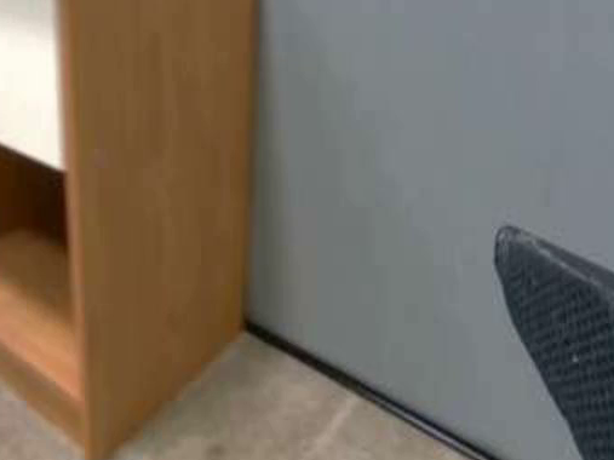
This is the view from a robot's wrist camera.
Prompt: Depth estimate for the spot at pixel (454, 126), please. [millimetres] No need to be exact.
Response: Roughly 675 mm from the viewpoint.

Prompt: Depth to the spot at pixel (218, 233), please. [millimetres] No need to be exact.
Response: Close to 781 mm.

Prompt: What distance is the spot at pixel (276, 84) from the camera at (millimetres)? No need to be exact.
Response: It's roughly 778 mm from the lens.

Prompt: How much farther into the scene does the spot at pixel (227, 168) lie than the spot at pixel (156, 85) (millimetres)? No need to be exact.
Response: Looks like 147 mm.

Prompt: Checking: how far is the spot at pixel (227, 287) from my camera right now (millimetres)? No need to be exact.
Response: 826 mm from the camera.

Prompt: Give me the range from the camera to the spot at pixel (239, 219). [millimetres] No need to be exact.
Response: About 820 mm from the camera.

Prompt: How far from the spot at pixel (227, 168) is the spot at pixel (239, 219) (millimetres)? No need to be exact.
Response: About 72 mm, straight-line.

